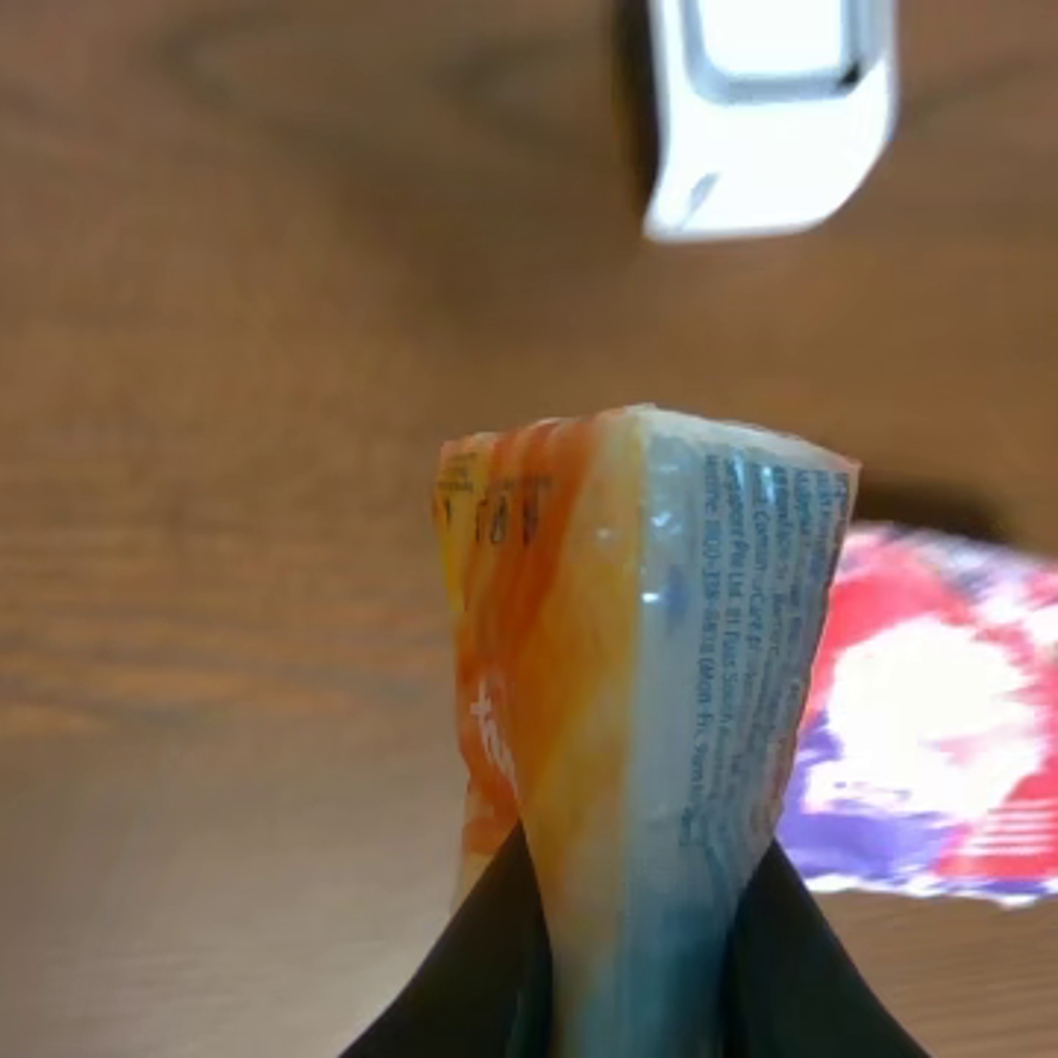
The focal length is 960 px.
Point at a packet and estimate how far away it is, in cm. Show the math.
Position in the image: (927, 812)
Opposite edges: (927, 894), (954, 540)
Span in the image = √((954 - 927)² + (894 - 540)²) = 355 px
Actual span ≈ 12.6 cm
Depth = focal length · actual span / span in the image = 960 · 12.6 / 355 = 34.1 cm
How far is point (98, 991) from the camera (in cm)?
31.7
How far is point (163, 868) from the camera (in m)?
0.326
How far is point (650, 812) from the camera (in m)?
0.066
